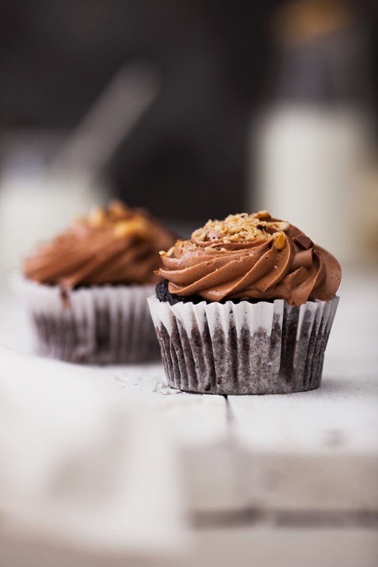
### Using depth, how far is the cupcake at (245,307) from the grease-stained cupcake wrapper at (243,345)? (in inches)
About 0.6 inches.

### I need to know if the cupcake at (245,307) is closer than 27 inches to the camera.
Yes.

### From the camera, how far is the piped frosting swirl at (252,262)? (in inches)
About 15.2 inches.

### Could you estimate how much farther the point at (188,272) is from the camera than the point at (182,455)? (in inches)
About 2.5 inches.

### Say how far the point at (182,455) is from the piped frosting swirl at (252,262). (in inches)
About 3.4 inches.

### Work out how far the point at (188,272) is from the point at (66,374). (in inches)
About 2.4 inches.

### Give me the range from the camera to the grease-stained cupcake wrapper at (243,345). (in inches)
About 15.5 inches.

